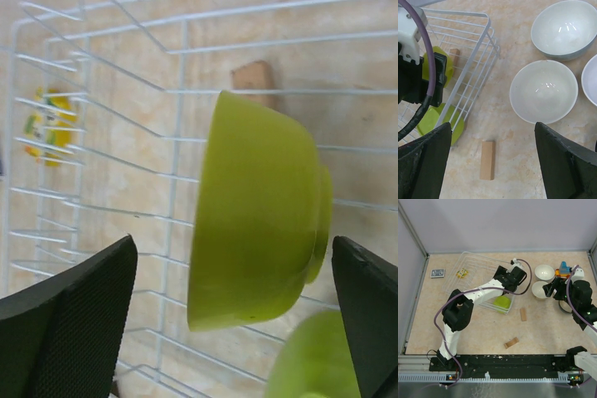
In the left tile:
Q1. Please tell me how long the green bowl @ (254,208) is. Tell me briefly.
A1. Physically, the green bowl @ (254,208) is about 0.087 m in length.

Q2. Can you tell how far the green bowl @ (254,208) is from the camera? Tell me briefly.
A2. The green bowl @ (254,208) lies at roughly 0.125 m from the camera.

